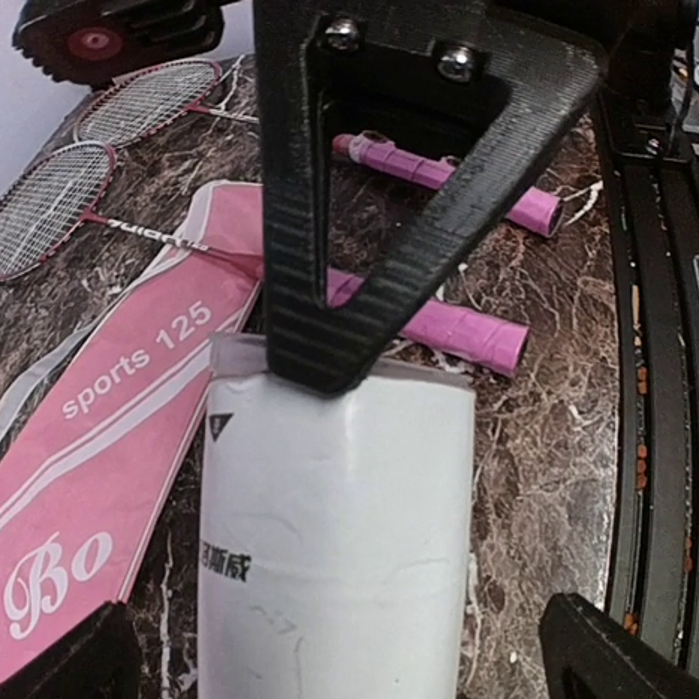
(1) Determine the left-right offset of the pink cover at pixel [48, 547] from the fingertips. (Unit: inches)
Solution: 7.3 in left
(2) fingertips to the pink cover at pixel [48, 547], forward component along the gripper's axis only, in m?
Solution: 0.147 m
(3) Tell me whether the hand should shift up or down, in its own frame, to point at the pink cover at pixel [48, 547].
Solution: down
